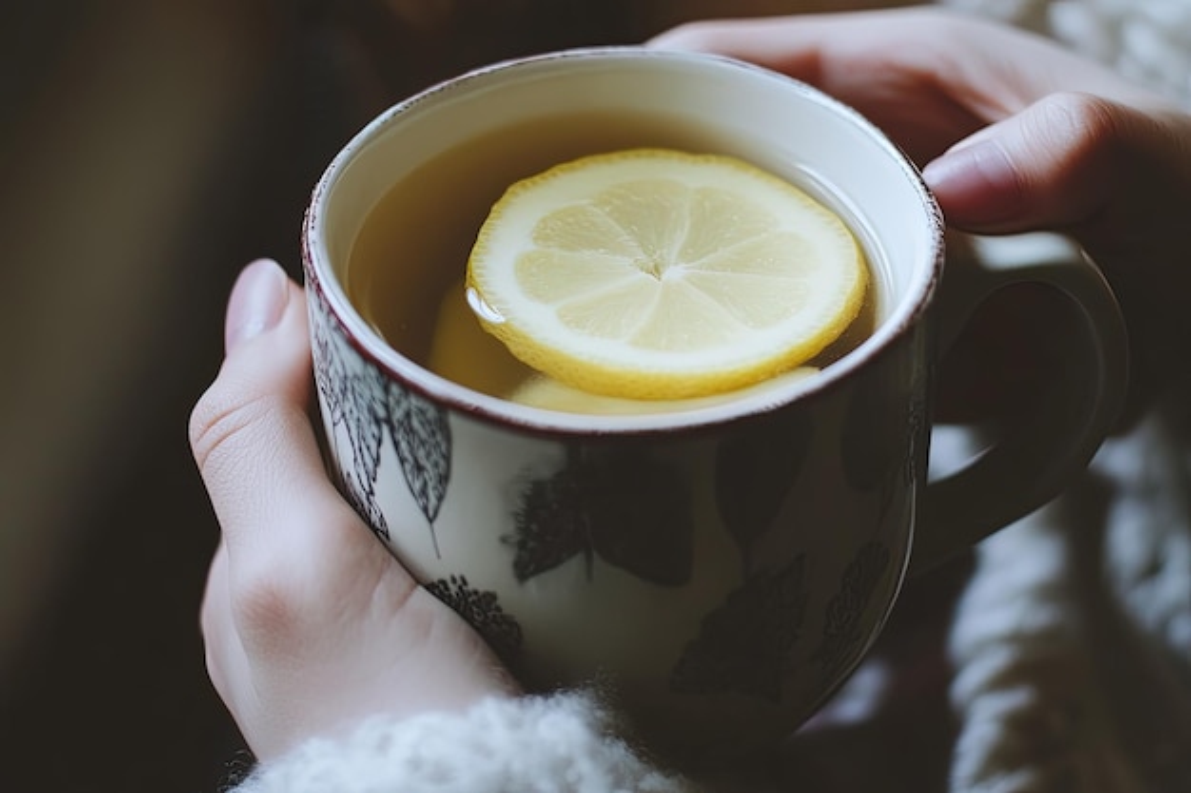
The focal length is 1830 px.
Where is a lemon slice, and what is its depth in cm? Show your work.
Pixel: (664, 274)
Opposite edges: (470, 270), (866, 278)
Span in pixels = sqrt((866 - 470)**2 + (278 - 270)**2) = 396 px
Physical span ~ 6.2 cm
Distance = focal length * physical span / span in pixels = 1830 * 6.2 / 396 = 28.7 cm
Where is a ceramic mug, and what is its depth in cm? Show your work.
Pixel: (708, 487)
Opposite edges: (314, 356), (1056, 493)
Span in pixels = sqrt((1056 - 314)**2 + (493 - 356)**2) = 755 px
Physical span ~ 10.4 cm
Distance = focal length * physical span / span in pixels = 1830 * 10.4 / 755 = 25.2 cm
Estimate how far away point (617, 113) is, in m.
0.305
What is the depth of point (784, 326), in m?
0.278
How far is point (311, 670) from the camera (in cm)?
27.1
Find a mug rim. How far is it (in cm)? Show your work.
Pixel: (604, 423)
Opposite edges: (307, 269), (940, 274)
Span in pixels = sqrt((940 - 307)**2 + (274 - 269)**2) = 633 px
Physical span ~ 8.3 cm
Distance = focal length * physical span / span in pixels = 1830 * 8.3 / 633 = 24.0 cm
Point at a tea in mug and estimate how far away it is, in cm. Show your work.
Pixel: (448, 231)
Opposite edges: (349, 269), (859, 238)
Span in pixels = sqrt((859 - 349)**2 + (269 - 238)**2) = 511 px
Physical span ~ 8.4 cm
Distance = focal length * physical span / span in pixels = 1830 * 8.4 / 511 = 30.1 cm
